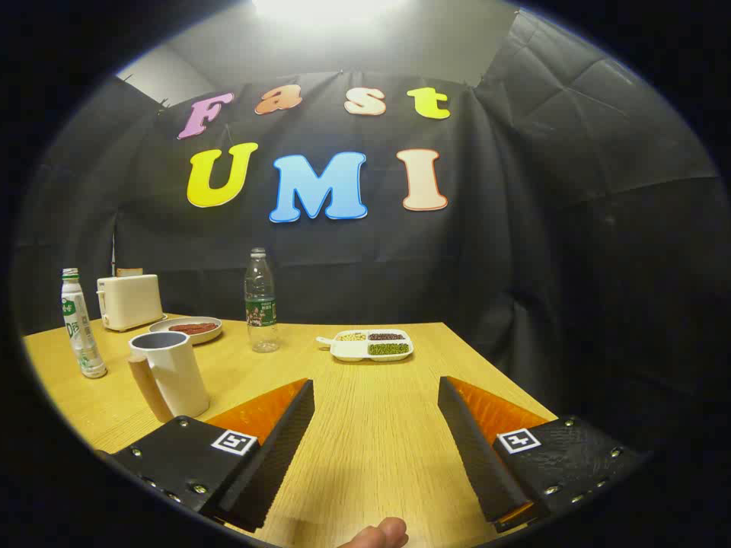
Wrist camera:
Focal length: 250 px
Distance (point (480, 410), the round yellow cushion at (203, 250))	not found
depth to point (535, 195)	64 cm
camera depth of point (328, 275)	79 cm
